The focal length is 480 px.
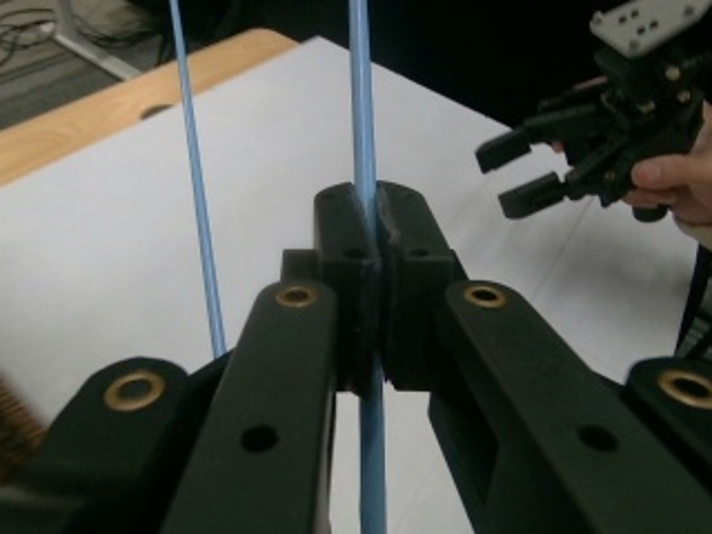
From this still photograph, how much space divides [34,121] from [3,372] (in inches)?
11.84

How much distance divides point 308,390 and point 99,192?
0.398 metres

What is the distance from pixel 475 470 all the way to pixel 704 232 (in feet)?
1.243

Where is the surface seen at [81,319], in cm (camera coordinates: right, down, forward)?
(-18.4, 3.5, 31.3)

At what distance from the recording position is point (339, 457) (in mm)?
285

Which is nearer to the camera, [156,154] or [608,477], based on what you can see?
[608,477]

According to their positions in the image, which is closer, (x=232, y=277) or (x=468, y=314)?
(x=468, y=314)

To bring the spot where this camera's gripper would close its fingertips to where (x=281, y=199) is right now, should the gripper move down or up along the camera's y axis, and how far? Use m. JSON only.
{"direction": "up", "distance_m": 0.055}

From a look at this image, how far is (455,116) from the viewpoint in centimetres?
55.2

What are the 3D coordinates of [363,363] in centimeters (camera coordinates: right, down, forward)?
(0.1, 1.8, 9.2)

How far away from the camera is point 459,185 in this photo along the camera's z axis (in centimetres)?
47.3

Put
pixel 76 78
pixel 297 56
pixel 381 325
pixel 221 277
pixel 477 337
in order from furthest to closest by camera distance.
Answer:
pixel 76 78, pixel 297 56, pixel 221 277, pixel 381 325, pixel 477 337

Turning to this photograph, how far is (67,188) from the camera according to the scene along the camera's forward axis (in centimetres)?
38.8

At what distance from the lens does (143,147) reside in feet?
1.426

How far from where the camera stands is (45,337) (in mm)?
300

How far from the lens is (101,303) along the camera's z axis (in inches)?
12.71

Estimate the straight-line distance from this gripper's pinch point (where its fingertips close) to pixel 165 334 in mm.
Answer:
249

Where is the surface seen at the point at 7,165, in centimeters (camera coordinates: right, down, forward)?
(-31.6, -9.2, 41.9)

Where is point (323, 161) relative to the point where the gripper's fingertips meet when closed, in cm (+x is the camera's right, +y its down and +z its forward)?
(-3.1, -9.7, 35.7)

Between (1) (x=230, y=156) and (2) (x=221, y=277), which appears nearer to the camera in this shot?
(2) (x=221, y=277)

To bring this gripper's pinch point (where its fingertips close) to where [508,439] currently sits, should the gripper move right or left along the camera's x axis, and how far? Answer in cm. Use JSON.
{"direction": "right", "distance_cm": 1.9}

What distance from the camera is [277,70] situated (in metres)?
0.560

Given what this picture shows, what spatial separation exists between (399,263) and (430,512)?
236mm

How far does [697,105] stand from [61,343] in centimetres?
42.7

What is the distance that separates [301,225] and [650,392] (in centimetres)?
35.6

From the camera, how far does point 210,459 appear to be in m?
0.050

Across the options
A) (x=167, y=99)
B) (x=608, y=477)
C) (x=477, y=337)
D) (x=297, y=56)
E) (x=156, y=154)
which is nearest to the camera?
(x=608, y=477)
